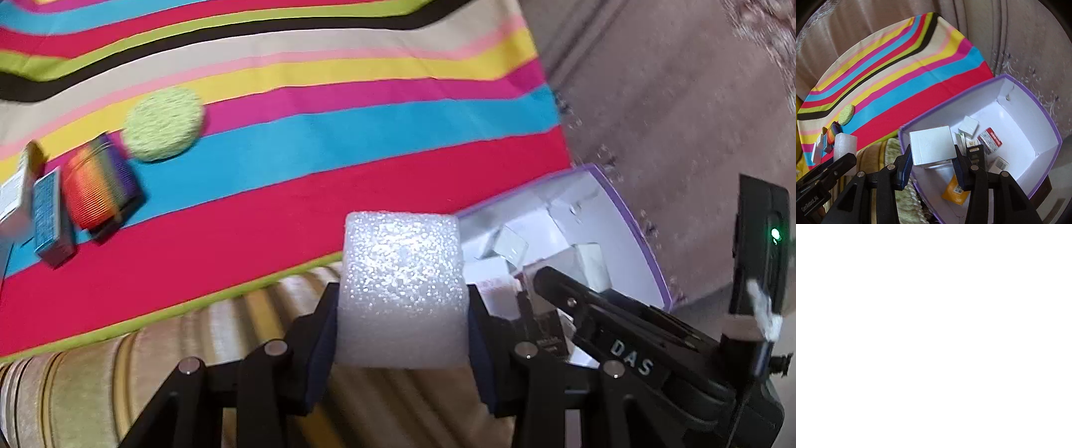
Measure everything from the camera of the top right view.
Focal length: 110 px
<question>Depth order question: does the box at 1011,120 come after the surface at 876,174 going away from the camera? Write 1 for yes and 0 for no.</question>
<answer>1</answer>
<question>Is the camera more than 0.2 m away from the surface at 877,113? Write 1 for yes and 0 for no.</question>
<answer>1</answer>
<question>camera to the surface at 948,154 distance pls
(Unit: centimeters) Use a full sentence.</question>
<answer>Looking through the camera, the surface at 948,154 is about 9.0 cm away.</answer>
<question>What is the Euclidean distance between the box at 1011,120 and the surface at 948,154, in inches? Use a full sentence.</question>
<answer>The actual distance between the box at 1011,120 and the surface at 948,154 is close to 11.3 in.</answer>
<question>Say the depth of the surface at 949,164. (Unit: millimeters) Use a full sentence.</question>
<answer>The distance from the camera to the surface at 949,164 is 233 mm.</answer>
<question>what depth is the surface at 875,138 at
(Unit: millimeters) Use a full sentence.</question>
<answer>The camera sees the surface at 875,138 at a depth of 203 mm.</answer>
